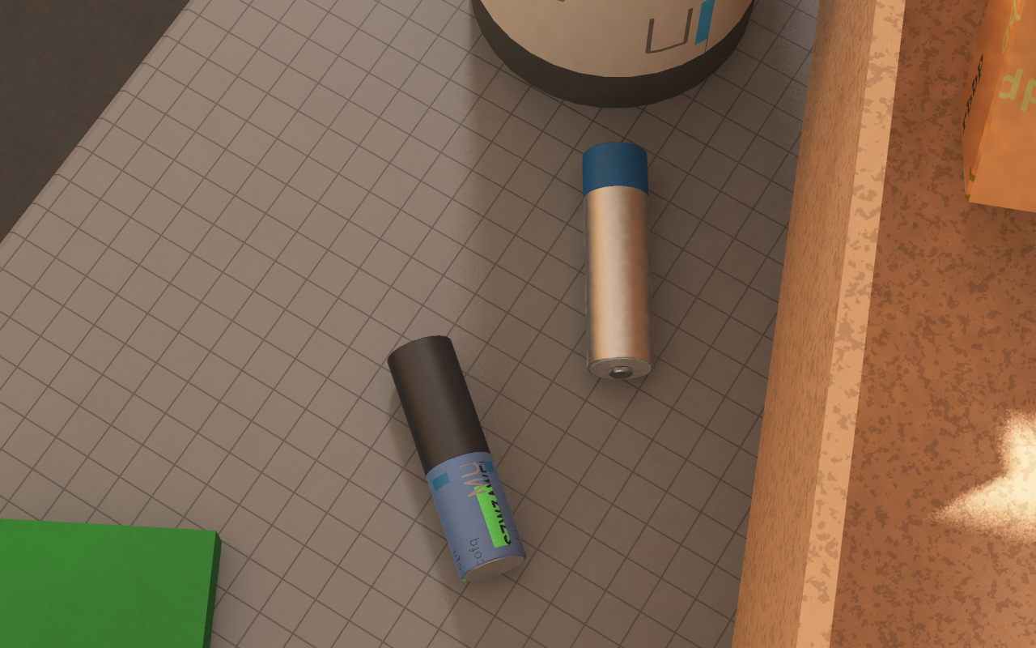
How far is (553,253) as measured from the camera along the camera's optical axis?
1.408ft

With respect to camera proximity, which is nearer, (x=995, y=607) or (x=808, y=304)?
(x=808, y=304)

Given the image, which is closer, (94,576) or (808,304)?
(808,304)

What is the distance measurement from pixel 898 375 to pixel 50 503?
18.1 cm

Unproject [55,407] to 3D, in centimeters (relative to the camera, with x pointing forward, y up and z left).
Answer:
(41.6, -1.8, 9.9)

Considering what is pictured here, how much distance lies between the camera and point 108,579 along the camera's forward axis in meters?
0.394

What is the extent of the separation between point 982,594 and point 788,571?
4.26 inches

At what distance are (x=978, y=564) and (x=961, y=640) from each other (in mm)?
16

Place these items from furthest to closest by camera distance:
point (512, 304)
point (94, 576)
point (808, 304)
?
point (512, 304) > point (94, 576) > point (808, 304)

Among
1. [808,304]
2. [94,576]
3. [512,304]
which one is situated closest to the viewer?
[808,304]

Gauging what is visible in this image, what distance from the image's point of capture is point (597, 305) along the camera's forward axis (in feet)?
1.349

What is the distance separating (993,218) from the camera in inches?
16.89

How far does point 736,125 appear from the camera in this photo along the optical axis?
44.0cm

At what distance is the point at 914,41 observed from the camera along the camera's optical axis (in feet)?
1.460

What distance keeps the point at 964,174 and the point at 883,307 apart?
0.108ft

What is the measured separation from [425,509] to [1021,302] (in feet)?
0.446

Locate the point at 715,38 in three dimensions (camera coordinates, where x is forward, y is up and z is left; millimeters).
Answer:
(428, 62, -43)

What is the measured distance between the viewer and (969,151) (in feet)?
1.358

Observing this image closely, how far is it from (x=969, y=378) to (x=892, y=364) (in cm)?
1.6

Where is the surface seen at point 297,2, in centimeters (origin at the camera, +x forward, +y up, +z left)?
(45.2, 7.4, 5.1)

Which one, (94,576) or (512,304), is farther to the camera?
(512,304)

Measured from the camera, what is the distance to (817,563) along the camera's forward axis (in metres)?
0.281

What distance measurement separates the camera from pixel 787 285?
0.408 m
